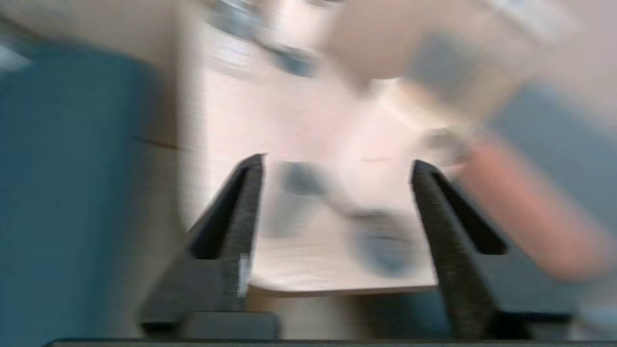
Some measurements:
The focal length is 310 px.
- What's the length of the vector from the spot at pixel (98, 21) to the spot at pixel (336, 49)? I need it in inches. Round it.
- 35 inches
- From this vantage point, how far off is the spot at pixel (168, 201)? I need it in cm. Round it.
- 137 centimeters
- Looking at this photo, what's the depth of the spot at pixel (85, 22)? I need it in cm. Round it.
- 108 centimeters
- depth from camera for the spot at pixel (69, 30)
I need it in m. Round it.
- 1.01 meters
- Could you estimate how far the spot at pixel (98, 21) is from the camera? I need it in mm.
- 1087 millimeters
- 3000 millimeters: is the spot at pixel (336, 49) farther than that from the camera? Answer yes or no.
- no
